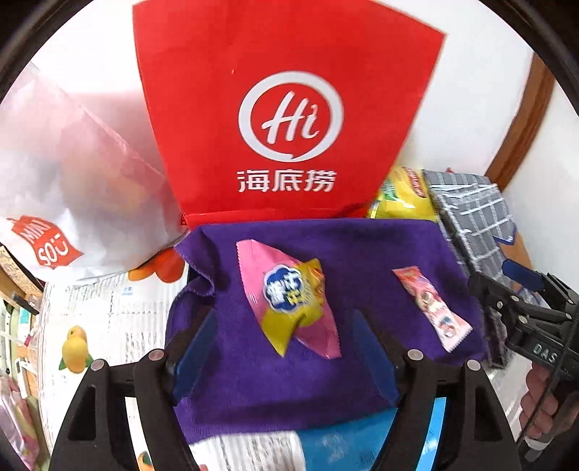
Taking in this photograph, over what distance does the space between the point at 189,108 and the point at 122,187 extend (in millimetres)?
105

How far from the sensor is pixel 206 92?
0.401 feet

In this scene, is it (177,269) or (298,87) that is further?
(177,269)

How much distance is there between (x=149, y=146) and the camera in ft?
0.779

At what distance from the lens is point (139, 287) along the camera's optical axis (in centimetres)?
22.4

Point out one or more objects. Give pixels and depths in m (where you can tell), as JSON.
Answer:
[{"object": "white plastic bag", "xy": [72, 174]}, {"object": "tall red paper bag", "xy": [290, 127], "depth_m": 0.160}, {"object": "purple towel", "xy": [362, 246], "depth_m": 0.272}, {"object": "slim pink stick snack", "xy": [431, 308], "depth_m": 0.212}]

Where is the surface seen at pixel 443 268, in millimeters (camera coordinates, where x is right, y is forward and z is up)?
(216, 248, -23)

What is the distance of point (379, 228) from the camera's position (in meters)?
0.267

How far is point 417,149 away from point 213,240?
38.1 centimetres

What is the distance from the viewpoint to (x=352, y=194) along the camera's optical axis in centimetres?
23.2

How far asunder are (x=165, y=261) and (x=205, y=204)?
95 mm

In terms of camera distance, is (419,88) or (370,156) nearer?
(419,88)

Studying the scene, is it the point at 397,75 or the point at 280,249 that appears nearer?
the point at 397,75

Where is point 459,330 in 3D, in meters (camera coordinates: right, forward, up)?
(0.197, 0.183, -0.089)

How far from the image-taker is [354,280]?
250 millimetres

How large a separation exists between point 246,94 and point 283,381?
0.245 meters

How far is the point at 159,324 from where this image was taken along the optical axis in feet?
0.674

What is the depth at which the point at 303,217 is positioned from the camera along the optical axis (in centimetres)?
25.5
